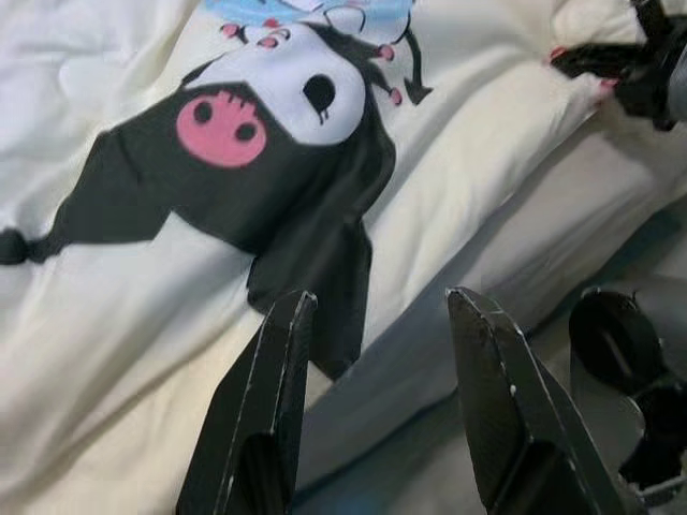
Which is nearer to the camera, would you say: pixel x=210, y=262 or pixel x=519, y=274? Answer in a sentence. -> Pixel x=210, y=262 is the nearer one.
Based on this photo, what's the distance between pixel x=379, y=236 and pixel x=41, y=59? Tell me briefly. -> ~24.8 centimetres
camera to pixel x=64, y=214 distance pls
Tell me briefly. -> Close to 21.6 centimetres.
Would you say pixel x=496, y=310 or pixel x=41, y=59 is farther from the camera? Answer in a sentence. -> Pixel x=41, y=59 is further away.
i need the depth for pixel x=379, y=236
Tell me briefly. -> 24.4 centimetres or so.
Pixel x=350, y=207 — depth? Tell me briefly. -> Roughly 23.8 centimetres from the viewpoint.
